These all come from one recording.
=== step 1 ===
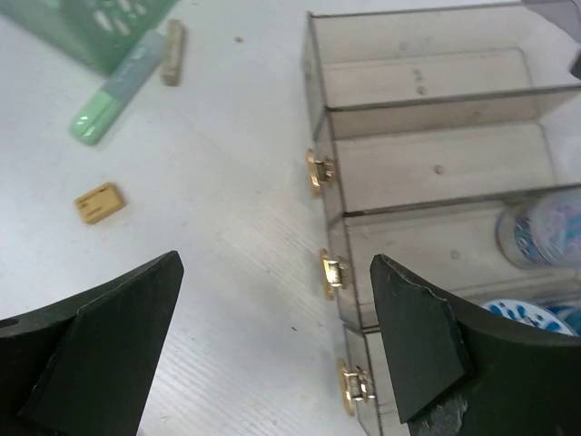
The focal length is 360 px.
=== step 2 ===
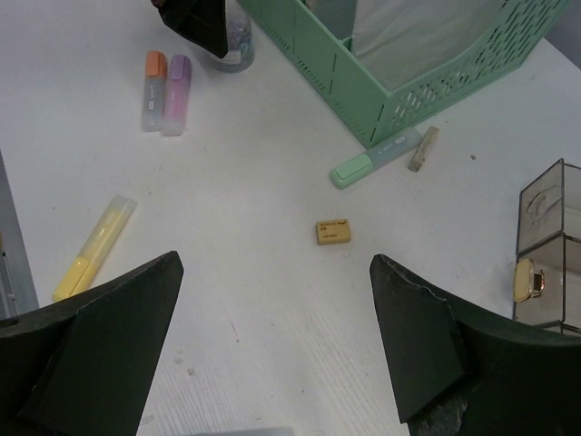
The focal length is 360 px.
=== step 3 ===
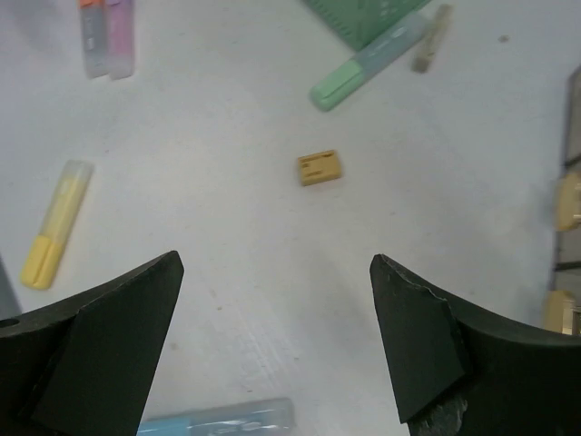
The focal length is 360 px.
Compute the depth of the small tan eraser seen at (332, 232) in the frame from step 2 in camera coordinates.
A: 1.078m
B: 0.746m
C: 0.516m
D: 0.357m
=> D
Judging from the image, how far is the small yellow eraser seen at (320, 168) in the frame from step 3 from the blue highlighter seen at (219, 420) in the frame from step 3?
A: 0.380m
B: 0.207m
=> B
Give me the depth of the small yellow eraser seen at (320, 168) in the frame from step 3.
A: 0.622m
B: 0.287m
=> B
